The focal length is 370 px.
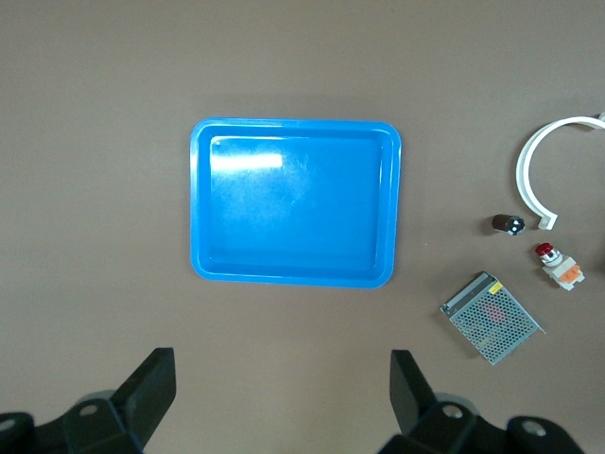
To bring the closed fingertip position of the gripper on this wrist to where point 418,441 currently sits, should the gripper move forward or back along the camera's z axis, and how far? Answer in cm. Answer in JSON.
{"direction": "back", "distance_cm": 7.8}

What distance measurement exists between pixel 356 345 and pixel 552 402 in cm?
35.8

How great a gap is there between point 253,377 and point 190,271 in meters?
0.222

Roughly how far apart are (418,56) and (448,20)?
0.229ft

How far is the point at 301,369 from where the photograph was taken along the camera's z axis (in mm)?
653

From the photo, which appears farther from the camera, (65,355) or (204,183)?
(65,355)

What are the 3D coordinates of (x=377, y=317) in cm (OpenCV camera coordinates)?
(12.5, 14.9, 63.4)

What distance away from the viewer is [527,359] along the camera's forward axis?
2.070 ft

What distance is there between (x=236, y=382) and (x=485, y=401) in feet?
1.458

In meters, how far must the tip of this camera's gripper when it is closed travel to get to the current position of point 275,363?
0.521

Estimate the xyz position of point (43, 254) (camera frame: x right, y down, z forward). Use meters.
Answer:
(-0.467, 0.043, 0.649)

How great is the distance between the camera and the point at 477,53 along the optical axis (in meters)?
0.573

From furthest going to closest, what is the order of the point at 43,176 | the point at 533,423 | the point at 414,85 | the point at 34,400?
the point at 34,400, the point at 43,176, the point at 414,85, the point at 533,423

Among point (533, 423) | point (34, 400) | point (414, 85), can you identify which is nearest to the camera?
point (533, 423)

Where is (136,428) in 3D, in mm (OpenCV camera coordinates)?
(-54, 64, 117)

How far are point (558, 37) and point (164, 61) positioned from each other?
0.626 metres

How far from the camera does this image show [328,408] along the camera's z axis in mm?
659

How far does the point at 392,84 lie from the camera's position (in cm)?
58.5

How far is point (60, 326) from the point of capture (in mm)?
664

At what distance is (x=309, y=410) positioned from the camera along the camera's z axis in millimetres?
662

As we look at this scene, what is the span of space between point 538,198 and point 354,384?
44.5 centimetres

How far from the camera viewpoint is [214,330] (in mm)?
651

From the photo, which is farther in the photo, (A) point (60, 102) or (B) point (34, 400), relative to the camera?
(B) point (34, 400)

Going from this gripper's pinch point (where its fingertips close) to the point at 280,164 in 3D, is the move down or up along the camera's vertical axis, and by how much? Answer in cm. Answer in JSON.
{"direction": "up", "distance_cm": 17.3}

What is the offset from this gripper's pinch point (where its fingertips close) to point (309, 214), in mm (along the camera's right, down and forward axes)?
(17, -90, 452)

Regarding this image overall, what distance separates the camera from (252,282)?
0.610 m

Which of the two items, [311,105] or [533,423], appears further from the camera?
[311,105]
